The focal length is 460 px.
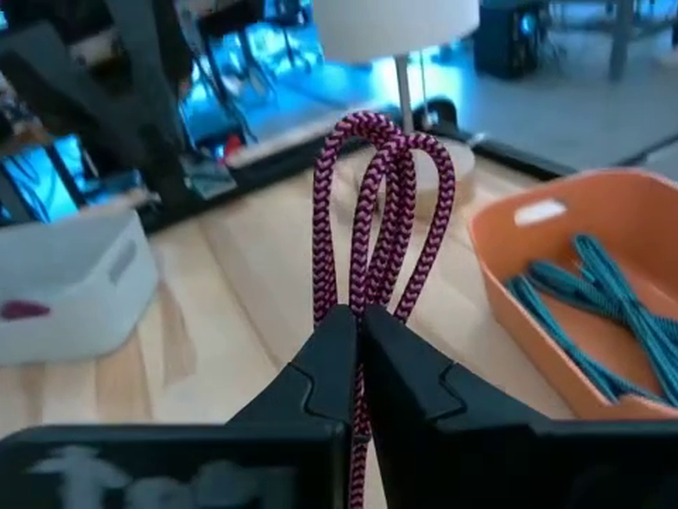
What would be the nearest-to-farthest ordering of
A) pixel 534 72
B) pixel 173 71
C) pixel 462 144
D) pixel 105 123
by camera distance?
pixel 105 123 < pixel 173 71 < pixel 462 144 < pixel 534 72

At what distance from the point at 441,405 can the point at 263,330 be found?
35.2 cm

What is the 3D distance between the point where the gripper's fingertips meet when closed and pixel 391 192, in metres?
0.03

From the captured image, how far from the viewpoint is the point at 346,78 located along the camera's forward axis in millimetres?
4169

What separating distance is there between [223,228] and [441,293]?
0.978ft

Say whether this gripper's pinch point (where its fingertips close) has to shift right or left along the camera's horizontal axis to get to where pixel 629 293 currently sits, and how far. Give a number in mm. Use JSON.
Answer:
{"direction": "right", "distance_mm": 191}

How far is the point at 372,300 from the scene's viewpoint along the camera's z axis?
11.1 cm

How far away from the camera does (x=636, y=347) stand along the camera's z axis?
0.31 metres

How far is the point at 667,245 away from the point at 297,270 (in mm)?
310

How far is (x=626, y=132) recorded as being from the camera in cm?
242.5

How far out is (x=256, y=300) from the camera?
0.44 m

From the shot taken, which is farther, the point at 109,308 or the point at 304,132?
the point at 304,132

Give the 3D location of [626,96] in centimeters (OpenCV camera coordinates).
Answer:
(172.1, -94.4, 278.9)

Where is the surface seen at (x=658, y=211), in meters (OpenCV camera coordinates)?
(0.233, -0.031, 0.340)

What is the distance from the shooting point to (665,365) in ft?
0.90

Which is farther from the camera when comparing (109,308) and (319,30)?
(319,30)

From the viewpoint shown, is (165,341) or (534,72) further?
(534,72)

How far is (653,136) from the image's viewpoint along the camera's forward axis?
234.1 centimetres

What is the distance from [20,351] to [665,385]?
500 millimetres

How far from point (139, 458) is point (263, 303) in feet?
1.33

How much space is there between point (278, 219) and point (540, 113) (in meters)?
2.73

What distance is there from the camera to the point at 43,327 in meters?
0.38

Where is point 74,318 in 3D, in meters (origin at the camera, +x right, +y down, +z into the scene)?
(-0.227, 0.055, 0.385)

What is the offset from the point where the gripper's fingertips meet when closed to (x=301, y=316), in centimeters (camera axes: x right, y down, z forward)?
(-4.0, 3.7, 29.9)

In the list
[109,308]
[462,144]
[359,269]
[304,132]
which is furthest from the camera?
[304,132]

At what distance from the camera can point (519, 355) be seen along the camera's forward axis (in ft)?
1.08

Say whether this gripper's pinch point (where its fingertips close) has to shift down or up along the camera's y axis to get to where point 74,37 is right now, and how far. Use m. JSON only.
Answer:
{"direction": "up", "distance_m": 0.122}
